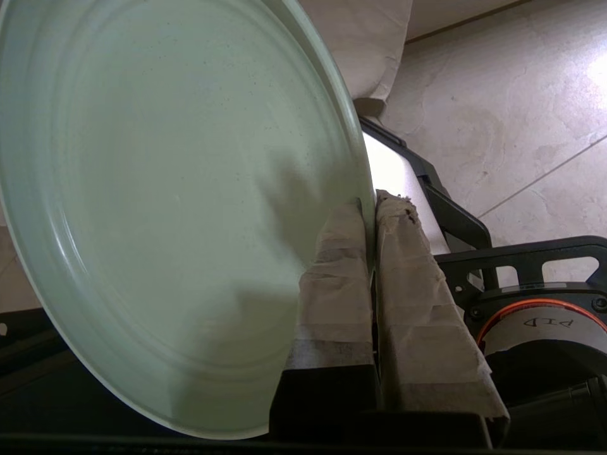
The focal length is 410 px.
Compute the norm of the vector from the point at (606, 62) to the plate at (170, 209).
About 70.2 centimetres.
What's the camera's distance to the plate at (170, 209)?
I'd estimate 20.8 centimetres.
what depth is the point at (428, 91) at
Close to 71.8 centimetres.
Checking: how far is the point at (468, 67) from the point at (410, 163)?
29.0 centimetres or so.
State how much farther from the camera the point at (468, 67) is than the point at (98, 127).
47.7 centimetres more distance.
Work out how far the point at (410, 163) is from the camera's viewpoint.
That's 52.3 centimetres.
